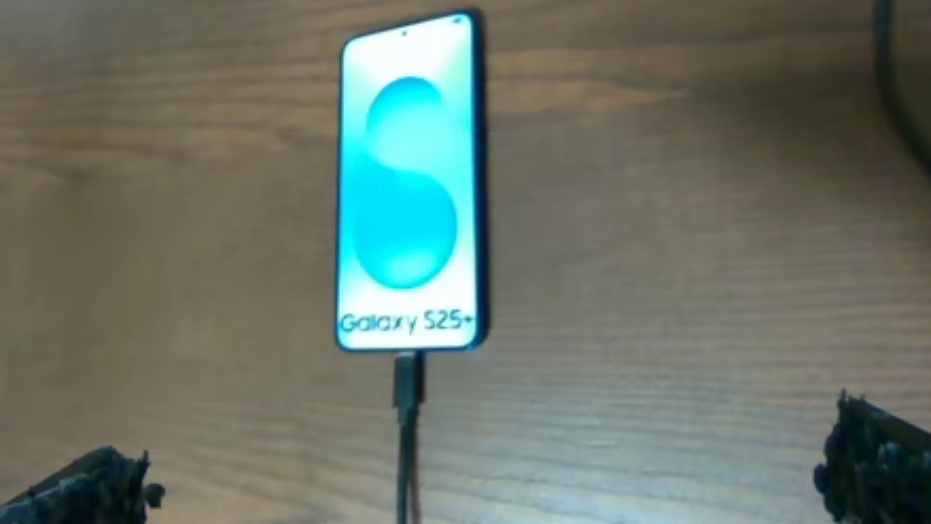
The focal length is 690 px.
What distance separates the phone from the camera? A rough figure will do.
about 330 mm
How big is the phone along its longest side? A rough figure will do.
about 156 mm
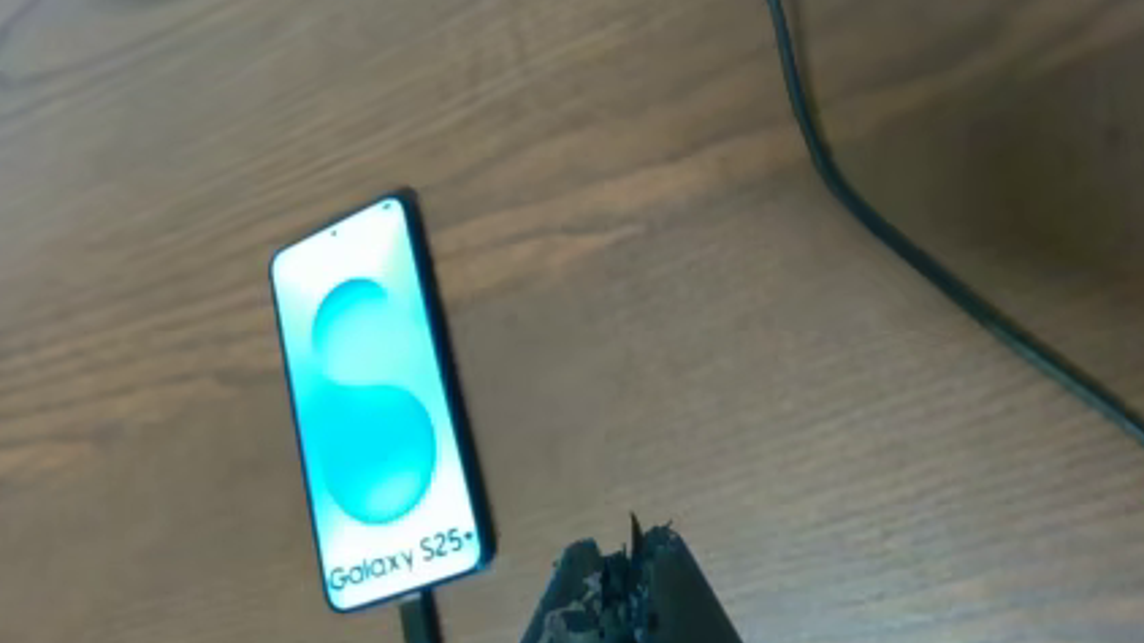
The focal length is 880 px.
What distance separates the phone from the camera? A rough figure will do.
about 352 mm
